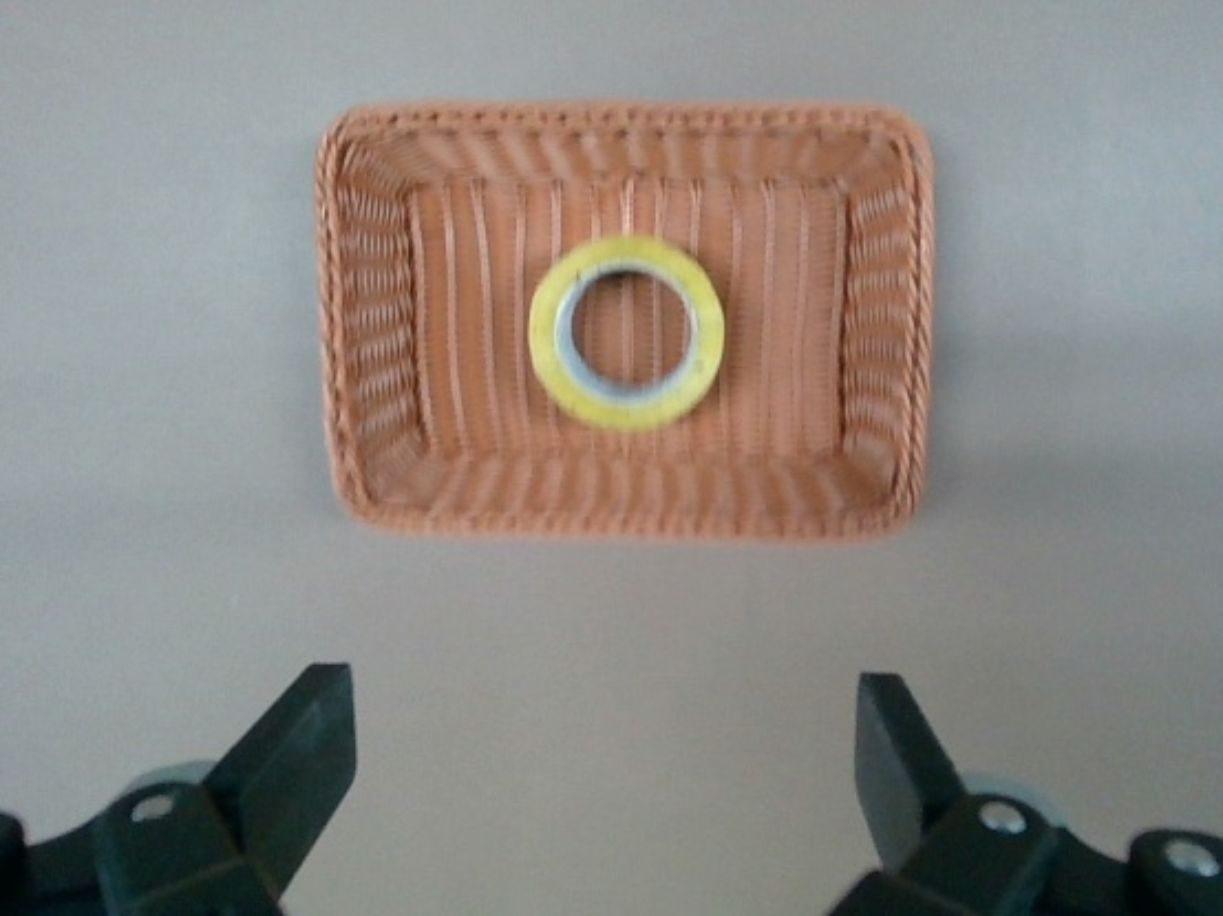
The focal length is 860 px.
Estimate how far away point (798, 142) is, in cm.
47.9
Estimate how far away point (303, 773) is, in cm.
12.9
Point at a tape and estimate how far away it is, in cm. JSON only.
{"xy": [601, 402], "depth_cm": 49.7}
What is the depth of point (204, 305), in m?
0.550
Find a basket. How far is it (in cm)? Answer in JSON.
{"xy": [449, 204], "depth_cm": 53.2}
